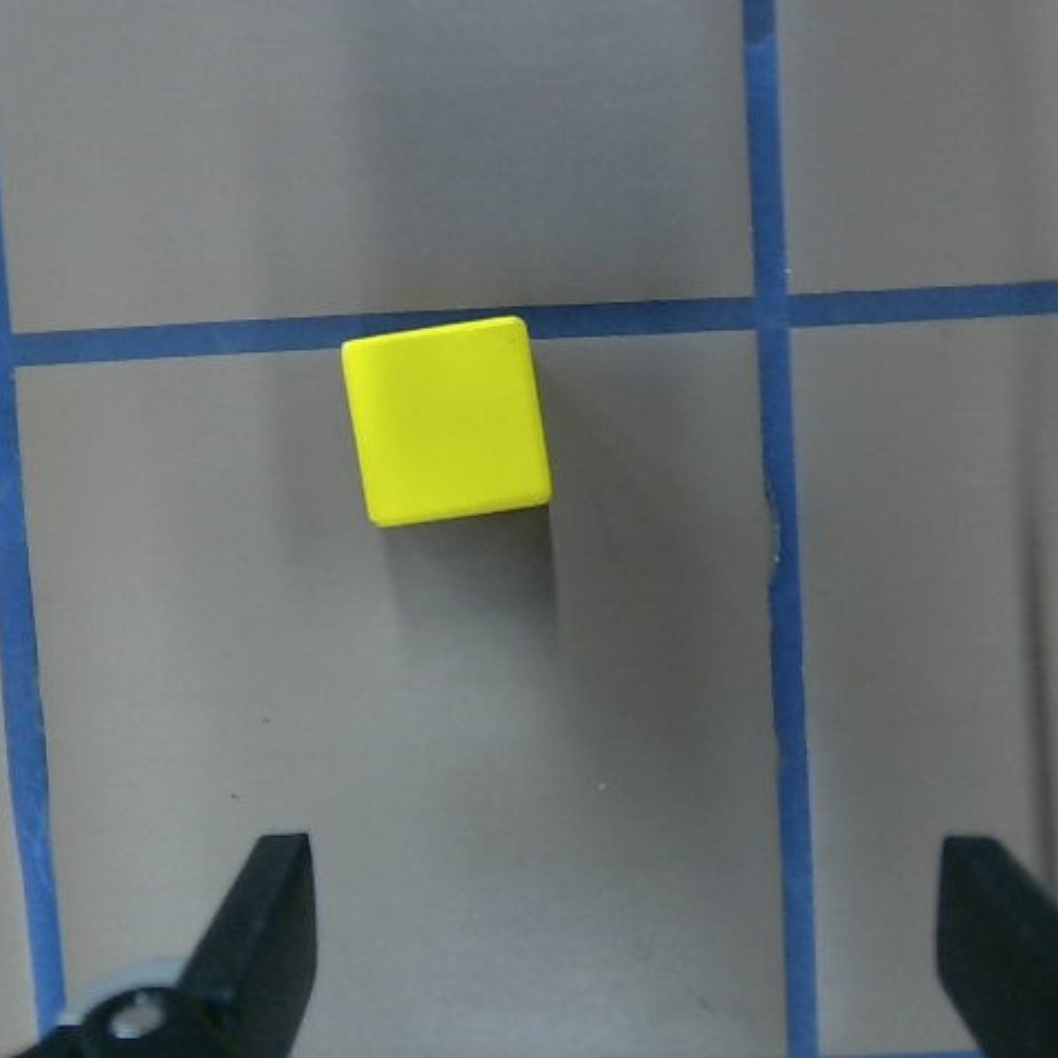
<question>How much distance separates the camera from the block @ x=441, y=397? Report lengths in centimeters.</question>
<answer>roughly 27.3 cm</answer>
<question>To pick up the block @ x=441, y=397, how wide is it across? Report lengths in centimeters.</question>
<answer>roughly 4.9 cm</answer>
